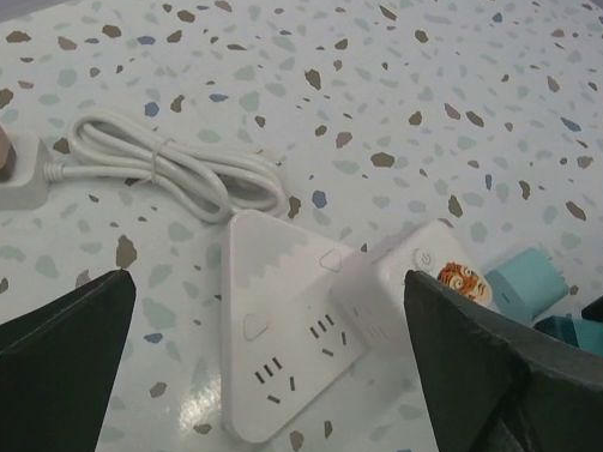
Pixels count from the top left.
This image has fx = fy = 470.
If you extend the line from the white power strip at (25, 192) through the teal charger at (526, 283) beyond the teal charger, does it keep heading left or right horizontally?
right

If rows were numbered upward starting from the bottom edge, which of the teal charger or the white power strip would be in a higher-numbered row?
the white power strip

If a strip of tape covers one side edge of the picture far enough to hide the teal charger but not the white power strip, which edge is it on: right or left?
right

